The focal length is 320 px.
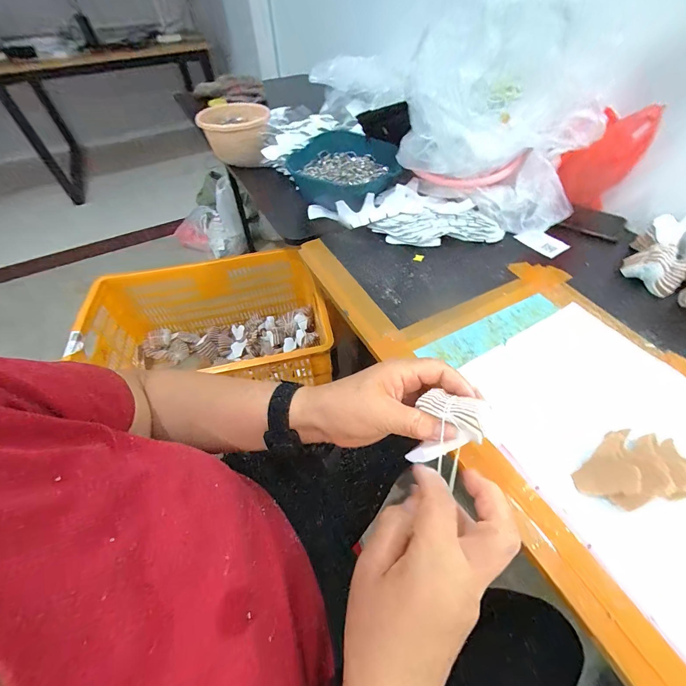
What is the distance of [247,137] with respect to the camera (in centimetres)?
76.8

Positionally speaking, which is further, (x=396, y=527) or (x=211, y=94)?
(x=211, y=94)

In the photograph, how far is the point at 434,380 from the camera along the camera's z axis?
10.71 inches

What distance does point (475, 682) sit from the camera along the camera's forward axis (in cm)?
40.8

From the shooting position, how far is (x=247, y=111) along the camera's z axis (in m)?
0.796

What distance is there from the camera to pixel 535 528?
0.306 metres

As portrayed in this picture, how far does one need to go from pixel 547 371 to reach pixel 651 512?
173 millimetres

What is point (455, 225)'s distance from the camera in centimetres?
59.7

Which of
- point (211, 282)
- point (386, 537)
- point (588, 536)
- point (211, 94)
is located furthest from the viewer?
point (211, 94)

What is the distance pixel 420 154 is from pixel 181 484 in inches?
23.61

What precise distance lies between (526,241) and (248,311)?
0.801 metres

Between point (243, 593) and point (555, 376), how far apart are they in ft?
1.381

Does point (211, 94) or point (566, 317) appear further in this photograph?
point (211, 94)

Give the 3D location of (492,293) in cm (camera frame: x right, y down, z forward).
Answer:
(24.3, -8.0, 51.1)

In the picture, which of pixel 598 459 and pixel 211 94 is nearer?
pixel 598 459

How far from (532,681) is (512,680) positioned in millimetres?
24

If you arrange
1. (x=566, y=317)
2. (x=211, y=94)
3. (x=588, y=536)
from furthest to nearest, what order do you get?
(x=211, y=94), (x=566, y=317), (x=588, y=536)

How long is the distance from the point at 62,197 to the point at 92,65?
29.32 inches

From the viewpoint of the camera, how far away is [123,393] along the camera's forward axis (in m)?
0.298

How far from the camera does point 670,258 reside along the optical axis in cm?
48.1

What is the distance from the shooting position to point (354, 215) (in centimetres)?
61.7

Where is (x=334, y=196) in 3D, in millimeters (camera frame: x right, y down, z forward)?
(-17, -303, 657)

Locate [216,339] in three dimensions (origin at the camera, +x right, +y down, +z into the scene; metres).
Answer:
(-0.411, -0.012, 1.039)
